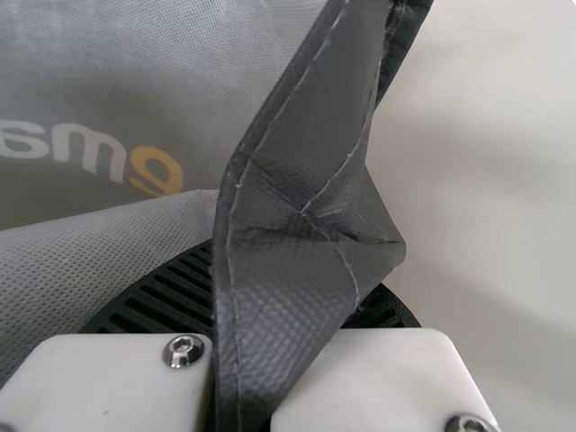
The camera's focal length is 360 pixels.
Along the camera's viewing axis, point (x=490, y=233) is 36.1cm out.
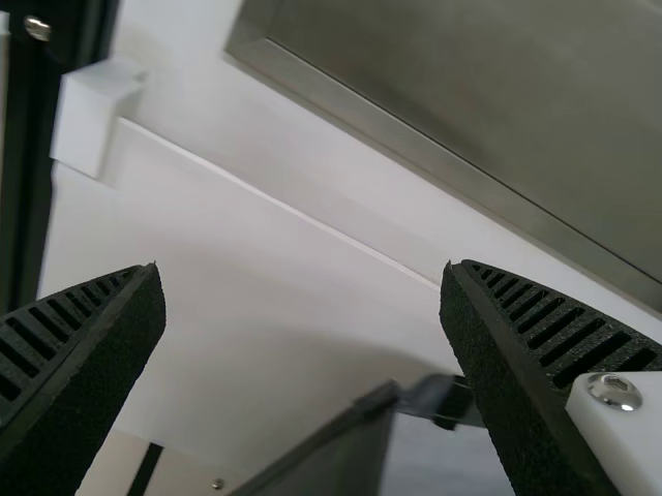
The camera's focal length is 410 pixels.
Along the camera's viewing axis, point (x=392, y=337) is 36.0cm out.
